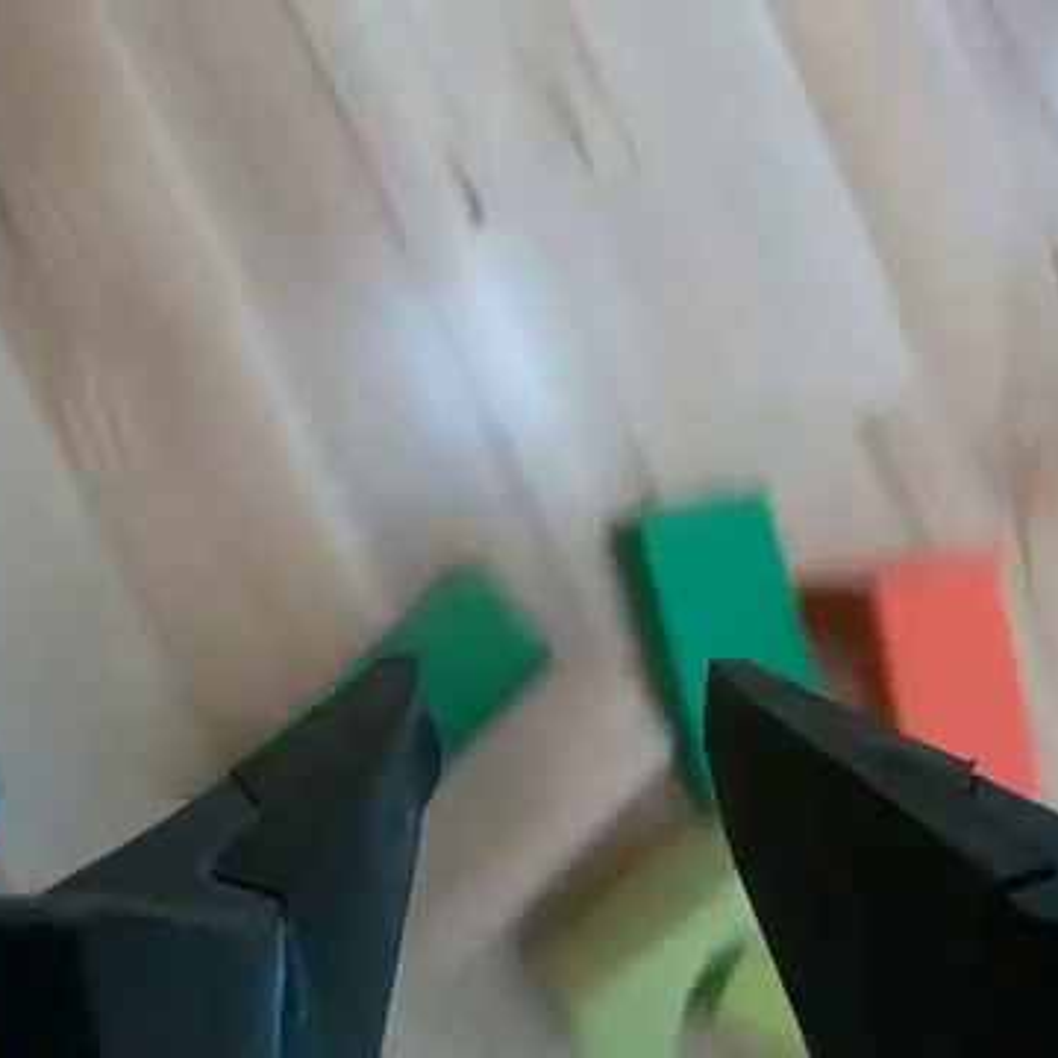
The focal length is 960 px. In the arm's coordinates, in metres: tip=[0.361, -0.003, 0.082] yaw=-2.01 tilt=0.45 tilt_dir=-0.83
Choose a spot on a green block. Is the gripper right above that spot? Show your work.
Green block: pixel (700, 556)
Where the gripper would land: (484, 650)
Offset right in the image ≈ 0.043 m
Offset up in the image ≈ 0.018 m
Image right, in the arm's axes = (cos(yaw), sin(yaw)) = (cos(-2.01), sin(-2.01)) = (-0.425, -0.905)
Image up, in the arm's axes = (-sin(yaw), cos(yaw)) = (0.905, -0.425)
Move = offset right × image right + offset up × image up = 0.043 × (-0.425, -0.905) + 0.018 × (0.905, -0.425) = (-0.002, -0.047) m
New position = tip + move = (0.361, -0.003) + (-0.002, -0.047) = (0.359, -0.050) m
Distance to move = √((-0.002)² + (-0.047)²) = 0.047 m
Lined up (within 0.02 m)? 0.047 ≥ 0.02, so no
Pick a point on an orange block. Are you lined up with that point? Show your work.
Orange block: pixel (909, 618)
Where the gripper would land: (484, 650)
Offset right in the image ≈ 0.080 m
Offset up in the image ≈ 0.007 m
Image right, in the arm's axes = (cos(yaw), sin(yaw)) = (cos(-2.01), sin(-2.01)) = (-0.425, -0.905)
Image up, in the arm's axes = (-sin(yaw), cos(yaw)) = (0.905, -0.425)
Move = offset right × image right + offset up × image up = 0.080 × (-0.425, -0.905) + 0.007 × (0.905, -0.425) = (-0.028, -0.075) m
New position = tip + move = (0.361, -0.003) + (-0.028, -0.075) = (0.333, -0.078) m
Distance to move = √((-0.028)² + (-0.075)²) = 0.080 m
Lined up (within 0.02 m)? 0.080 ≥ 0.02, so no
